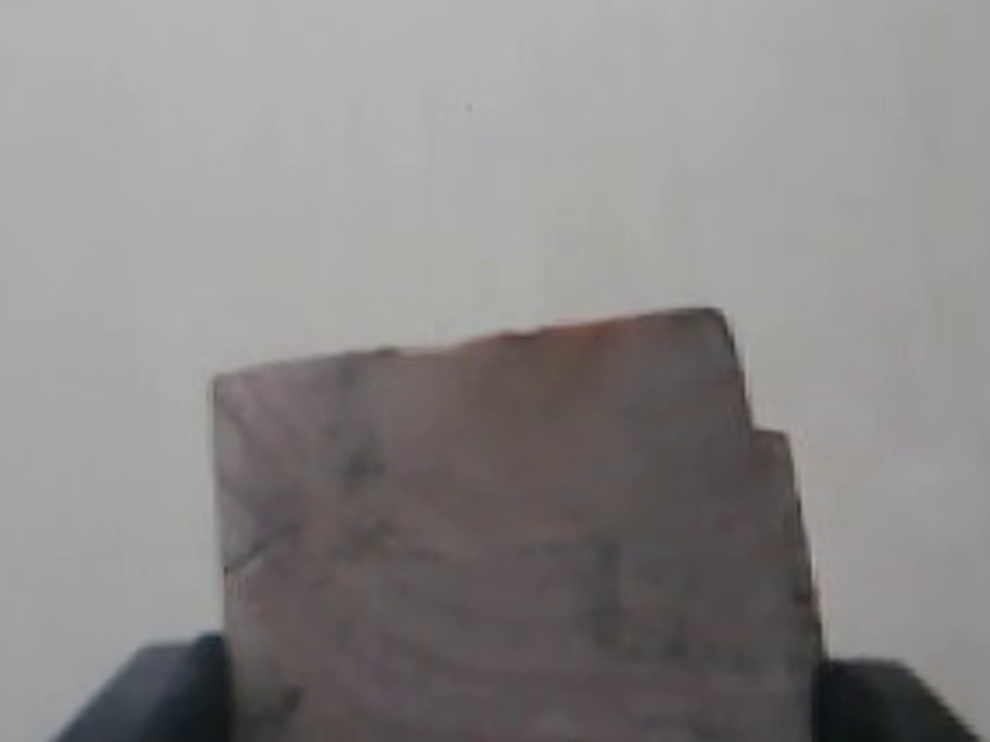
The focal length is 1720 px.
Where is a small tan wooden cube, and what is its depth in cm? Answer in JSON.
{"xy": [522, 635], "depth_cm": 11.5}
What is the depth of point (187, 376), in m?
0.376
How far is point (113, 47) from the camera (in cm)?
40.8
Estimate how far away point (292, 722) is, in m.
0.103
